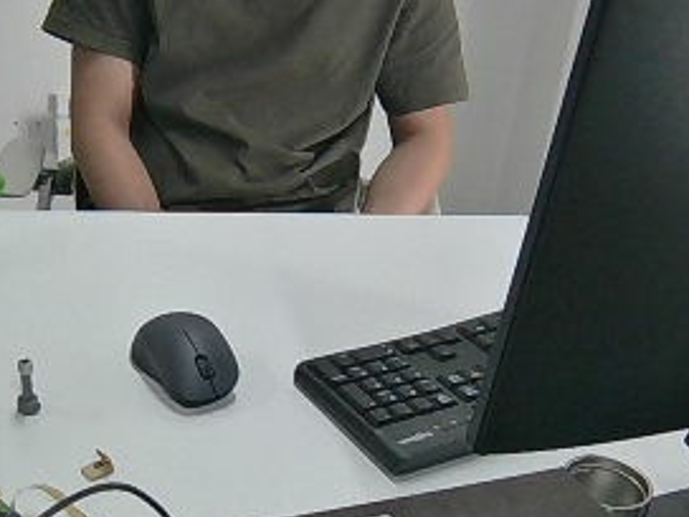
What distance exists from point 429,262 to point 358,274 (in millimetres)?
77

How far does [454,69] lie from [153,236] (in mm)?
624

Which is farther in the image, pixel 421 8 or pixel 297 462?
pixel 421 8

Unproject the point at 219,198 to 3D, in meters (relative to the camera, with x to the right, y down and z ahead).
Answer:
(-0.156, -0.074, 1.464)

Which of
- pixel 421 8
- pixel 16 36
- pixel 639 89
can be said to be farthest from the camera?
pixel 16 36

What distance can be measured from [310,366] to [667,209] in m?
0.39

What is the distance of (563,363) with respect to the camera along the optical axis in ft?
1.96

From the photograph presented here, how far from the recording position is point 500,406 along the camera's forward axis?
1.976 feet

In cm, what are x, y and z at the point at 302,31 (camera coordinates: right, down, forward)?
(-5.3, -27.9, 148.9)

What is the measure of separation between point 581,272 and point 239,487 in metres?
0.32

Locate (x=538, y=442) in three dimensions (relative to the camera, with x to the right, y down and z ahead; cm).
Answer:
(10.3, 9.8, 62.6)

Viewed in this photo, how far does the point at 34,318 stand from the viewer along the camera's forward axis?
3.107 feet

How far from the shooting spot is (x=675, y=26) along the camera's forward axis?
1.676 feet

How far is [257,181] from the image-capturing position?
146.3 cm

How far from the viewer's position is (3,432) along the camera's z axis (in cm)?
80.5

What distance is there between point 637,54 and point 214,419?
1.473 ft

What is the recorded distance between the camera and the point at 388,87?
61.86 inches

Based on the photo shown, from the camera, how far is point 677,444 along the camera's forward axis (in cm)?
88.5

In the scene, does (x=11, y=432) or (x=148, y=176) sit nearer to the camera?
(x=11, y=432)

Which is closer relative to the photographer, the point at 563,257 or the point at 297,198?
the point at 563,257

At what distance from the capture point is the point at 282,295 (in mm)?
1028

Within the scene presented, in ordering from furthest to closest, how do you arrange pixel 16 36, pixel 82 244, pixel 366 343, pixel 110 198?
pixel 16 36 > pixel 110 198 > pixel 82 244 > pixel 366 343

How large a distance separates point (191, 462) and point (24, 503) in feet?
0.40
